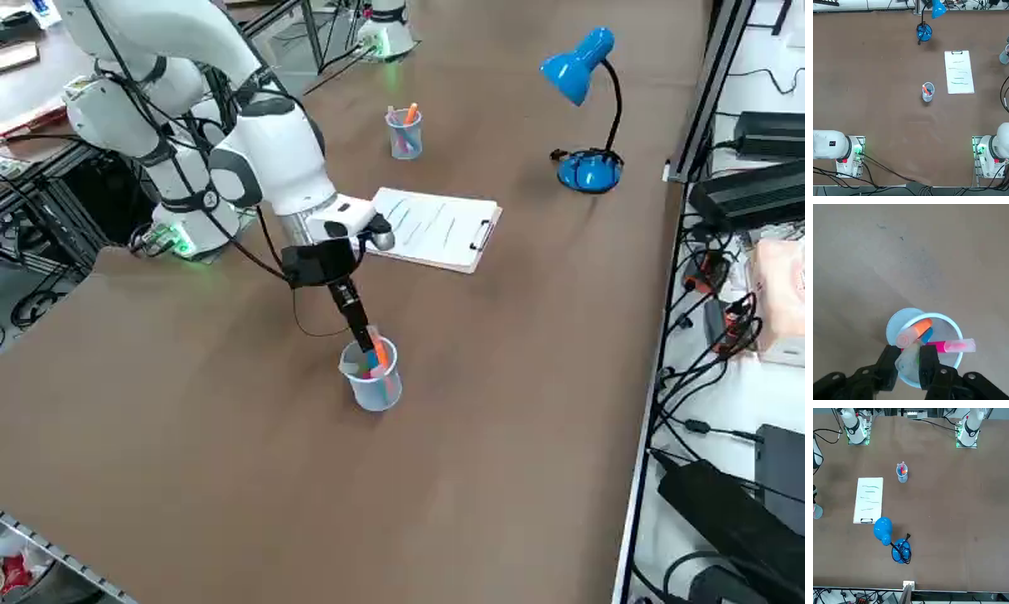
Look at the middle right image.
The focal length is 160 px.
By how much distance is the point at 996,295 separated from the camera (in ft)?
1.037

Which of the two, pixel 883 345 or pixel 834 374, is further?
pixel 883 345

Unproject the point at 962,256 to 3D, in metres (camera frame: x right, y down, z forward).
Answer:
(0.097, -0.085, 0.288)

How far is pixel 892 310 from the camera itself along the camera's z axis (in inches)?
10.27

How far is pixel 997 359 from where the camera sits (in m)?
0.331

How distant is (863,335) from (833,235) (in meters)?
0.152

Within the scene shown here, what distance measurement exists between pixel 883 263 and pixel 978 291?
18.9 centimetres

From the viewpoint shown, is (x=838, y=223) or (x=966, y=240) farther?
(x=966, y=240)

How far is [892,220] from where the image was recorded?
24.9 centimetres

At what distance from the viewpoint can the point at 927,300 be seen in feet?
0.906

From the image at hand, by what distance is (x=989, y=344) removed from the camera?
0.322 metres

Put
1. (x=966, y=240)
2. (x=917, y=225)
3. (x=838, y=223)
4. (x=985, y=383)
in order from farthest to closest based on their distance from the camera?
(x=966, y=240) → (x=917, y=225) → (x=838, y=223) → (x=985, y=383)

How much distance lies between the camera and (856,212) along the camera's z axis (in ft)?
0.773

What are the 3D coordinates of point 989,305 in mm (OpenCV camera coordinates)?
(160, 6, 313)

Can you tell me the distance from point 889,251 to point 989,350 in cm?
27.8

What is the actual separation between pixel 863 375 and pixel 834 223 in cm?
21.9

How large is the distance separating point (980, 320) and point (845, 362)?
255 millimetres

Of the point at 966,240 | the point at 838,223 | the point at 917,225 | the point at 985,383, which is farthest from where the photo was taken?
the point at 966,240

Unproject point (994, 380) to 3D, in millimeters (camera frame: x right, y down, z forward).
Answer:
(185, 175, 335)

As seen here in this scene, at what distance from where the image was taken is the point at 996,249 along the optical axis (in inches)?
12.10

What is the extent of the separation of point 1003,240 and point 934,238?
154mm

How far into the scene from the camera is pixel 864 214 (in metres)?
0.239

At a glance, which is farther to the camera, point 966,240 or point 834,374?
point 966,240
